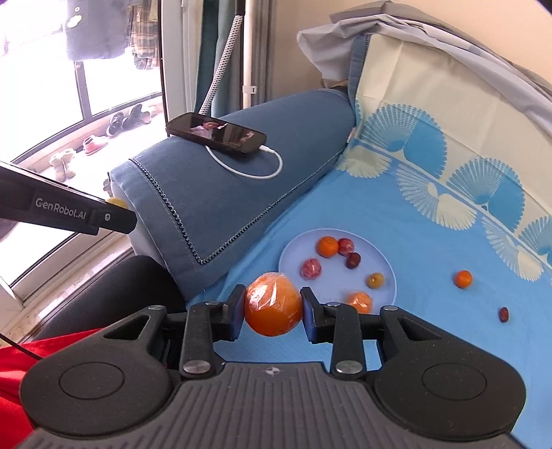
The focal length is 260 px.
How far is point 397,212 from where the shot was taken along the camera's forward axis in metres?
0.572

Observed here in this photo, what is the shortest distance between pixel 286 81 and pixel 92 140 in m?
1.732

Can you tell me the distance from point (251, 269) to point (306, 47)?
2.242ft

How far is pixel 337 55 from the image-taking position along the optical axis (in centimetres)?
64.9

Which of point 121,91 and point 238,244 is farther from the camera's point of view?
point 121,91

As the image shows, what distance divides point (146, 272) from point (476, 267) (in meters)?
0.666

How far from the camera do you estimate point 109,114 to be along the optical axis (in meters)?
1.835

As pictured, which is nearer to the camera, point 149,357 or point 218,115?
point 149,357

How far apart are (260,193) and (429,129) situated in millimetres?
530

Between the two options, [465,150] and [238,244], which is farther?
[465,150]

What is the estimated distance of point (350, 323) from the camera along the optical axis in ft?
0.268

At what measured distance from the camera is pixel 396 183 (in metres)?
0.652

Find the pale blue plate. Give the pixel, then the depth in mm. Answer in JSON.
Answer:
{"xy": [386, 263], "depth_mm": 428}

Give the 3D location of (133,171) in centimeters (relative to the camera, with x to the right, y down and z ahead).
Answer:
(-19.6, -8.5, 31.4)

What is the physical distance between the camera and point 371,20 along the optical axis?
0.515 m

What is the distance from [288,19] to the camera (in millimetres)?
809

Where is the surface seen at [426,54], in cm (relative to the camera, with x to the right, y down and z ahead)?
(41.9, -49.1, 49.2)

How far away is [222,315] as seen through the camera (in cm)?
9.7
